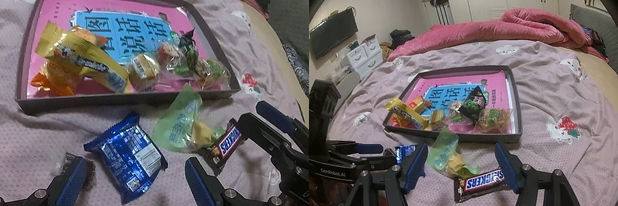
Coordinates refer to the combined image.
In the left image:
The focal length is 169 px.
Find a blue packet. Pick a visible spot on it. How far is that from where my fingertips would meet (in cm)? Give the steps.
Where the fingertips would meet: pixel (137, 159), depth ≈ 13.1 cm
Blue packet: pixel (126, 156), depth ≈ 15.1 cm
Forward = object depth - fingertip depth = 15.1 - 13.1 = 2.0 cm
Right of the fingertips ≈ -1.0 cm
Down from the fingertips ≈ 0.3 cm
Total distance = √(forward² + right² + down²) = √(2.0² + (-1.0)² + 0.3²) = 2.3 cm
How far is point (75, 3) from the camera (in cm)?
22.4
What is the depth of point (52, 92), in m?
0.161
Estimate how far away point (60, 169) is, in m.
0.134
